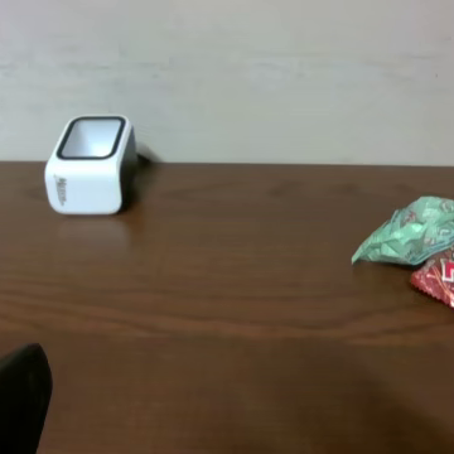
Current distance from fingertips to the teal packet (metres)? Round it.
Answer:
My estimate: 0.32 m.
